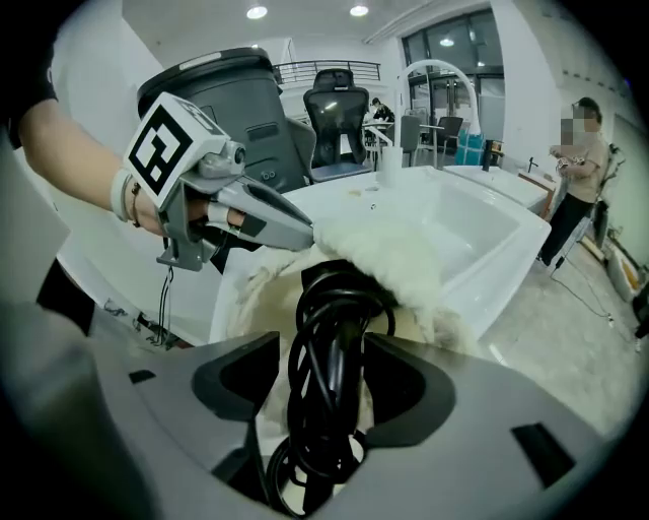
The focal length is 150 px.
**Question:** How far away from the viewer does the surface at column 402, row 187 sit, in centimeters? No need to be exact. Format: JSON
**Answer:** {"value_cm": 40}

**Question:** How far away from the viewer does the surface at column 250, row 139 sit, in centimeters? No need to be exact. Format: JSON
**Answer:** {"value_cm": 43}

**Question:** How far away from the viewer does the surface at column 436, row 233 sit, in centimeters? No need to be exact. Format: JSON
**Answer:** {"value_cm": 43}

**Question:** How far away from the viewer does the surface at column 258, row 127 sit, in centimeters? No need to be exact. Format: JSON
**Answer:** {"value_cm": 42}

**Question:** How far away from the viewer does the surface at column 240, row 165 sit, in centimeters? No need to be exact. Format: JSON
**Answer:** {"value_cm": 14}

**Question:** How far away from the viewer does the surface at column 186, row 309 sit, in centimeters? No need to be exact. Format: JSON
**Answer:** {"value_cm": 40}

